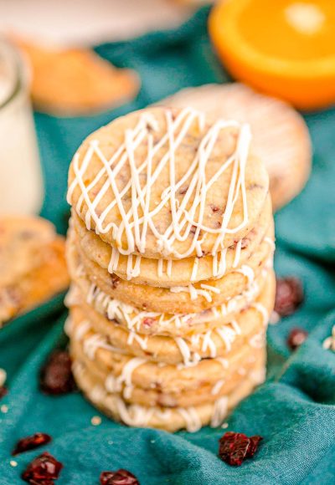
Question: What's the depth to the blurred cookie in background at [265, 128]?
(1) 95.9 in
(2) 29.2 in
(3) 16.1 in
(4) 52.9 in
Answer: (3) 16.1 in

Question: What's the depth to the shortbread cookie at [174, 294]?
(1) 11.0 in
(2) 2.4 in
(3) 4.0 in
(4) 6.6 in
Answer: (1) 11.0 in

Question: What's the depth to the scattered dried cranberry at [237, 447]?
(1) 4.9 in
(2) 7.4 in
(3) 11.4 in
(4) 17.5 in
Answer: (3) 11.4 in

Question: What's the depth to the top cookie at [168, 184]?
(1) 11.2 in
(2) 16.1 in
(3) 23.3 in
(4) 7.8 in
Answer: (1) 11.2 in

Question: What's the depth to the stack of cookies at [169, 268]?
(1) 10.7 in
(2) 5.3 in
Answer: (1) 10.7 in

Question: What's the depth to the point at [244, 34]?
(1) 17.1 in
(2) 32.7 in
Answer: (1) 17.1 in

